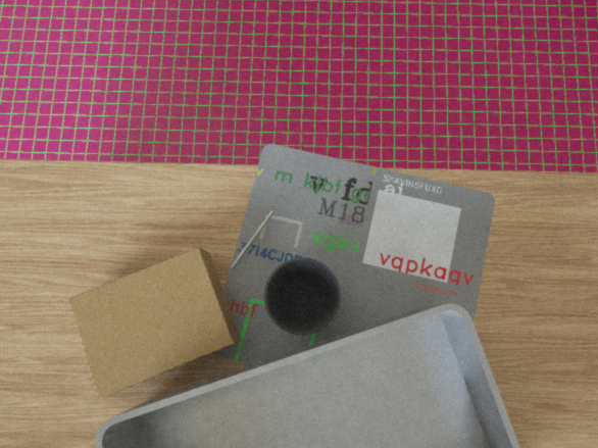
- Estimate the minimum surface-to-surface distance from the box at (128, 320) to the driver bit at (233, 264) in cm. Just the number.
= 1.5
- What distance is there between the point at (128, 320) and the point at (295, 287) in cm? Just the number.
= 17.5
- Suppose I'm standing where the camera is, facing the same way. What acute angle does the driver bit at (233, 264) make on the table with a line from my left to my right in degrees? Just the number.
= 55
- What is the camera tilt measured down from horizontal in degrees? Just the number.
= 80
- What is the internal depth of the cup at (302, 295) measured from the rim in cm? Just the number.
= 5.8
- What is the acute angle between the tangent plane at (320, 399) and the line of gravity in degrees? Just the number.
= 90
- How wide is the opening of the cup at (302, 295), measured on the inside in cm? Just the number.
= 7.1
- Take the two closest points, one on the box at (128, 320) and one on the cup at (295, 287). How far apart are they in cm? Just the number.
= 4.3
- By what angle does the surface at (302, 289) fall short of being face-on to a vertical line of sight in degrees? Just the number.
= 0
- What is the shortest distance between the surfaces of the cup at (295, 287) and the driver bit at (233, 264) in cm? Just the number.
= 5.5
